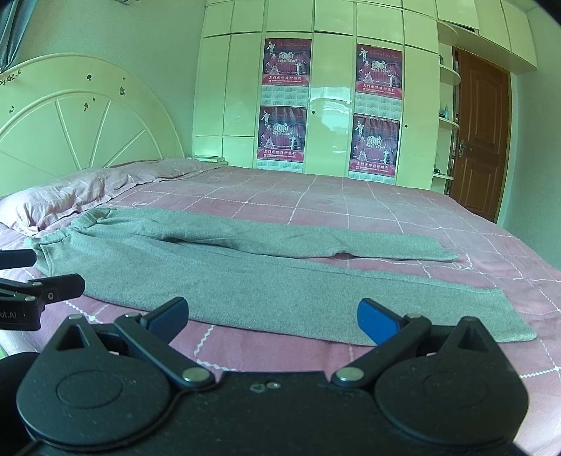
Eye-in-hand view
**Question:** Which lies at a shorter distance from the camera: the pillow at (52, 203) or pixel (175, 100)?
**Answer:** The pillow at (52, 203), by the look of it.

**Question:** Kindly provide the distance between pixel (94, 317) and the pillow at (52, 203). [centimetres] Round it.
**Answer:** Straight line: 59 cm.

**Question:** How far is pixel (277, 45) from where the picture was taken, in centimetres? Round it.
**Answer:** Looks like 169 cm.

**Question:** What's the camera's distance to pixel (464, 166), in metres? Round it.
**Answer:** About 2.05 m from the camera.

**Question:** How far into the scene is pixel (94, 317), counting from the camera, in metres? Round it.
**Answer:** Maybe 0.25 m.

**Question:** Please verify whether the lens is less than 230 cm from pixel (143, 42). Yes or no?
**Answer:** yes

